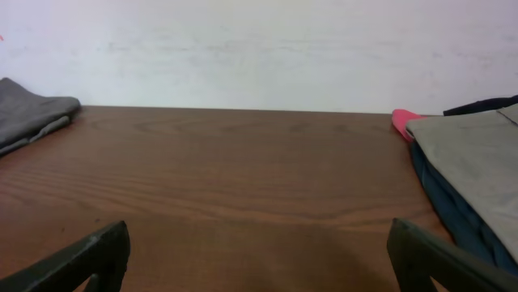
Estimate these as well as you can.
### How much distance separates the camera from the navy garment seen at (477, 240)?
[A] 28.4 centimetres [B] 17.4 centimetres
[A] 28.4 centimetres

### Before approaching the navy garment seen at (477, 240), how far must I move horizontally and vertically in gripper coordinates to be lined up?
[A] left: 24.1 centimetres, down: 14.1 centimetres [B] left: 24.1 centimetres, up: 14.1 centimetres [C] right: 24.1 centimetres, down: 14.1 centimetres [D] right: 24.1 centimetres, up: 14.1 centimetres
[C] right: 24.1 centimetres, down: 14.1 centimetres

